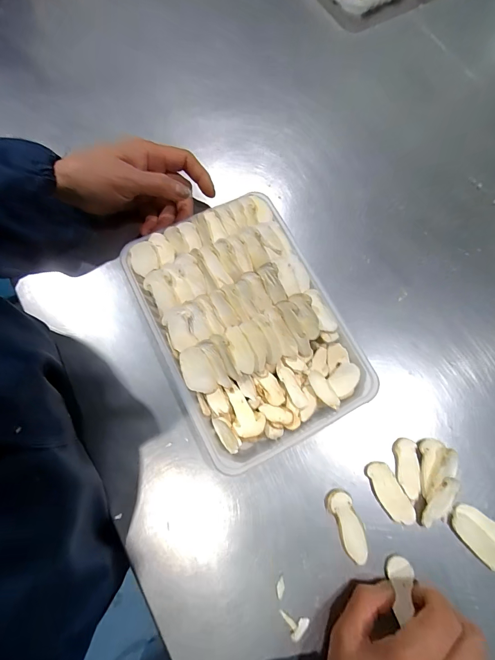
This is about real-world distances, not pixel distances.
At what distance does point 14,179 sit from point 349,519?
401mm

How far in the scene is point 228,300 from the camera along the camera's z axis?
289mm

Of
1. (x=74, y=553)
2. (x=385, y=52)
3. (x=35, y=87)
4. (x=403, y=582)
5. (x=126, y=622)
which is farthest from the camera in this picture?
(x=126, y=622)

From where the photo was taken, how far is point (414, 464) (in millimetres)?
282

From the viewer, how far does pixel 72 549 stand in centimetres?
20.2

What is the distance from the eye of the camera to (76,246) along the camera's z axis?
1.071ft

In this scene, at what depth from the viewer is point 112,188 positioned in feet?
0.924

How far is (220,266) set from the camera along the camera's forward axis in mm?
301

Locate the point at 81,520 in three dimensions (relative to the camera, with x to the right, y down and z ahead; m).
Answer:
(-0.114, 0.130, 0.217)

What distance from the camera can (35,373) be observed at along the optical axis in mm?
215

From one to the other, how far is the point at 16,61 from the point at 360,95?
0.541m

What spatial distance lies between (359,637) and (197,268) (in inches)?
12.34

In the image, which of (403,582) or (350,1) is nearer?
(403,582)

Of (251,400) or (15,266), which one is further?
(15,266)

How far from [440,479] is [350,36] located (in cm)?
56.3

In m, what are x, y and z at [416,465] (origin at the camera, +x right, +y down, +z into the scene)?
(0.150, 0.120, 0.282)

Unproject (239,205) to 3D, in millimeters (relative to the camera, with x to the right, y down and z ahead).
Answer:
(-8, -124, 316)

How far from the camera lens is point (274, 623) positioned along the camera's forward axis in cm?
26.2

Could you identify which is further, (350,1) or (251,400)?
(350,1)

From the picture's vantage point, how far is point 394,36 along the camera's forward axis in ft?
1.504

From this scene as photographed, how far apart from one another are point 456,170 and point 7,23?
3.026ft

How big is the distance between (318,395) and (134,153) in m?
0.277

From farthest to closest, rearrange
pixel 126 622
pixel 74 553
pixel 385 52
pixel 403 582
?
1. pixel 126 622
2. pixel 385 52
3. pixel 403 582
4. pixel 74 553
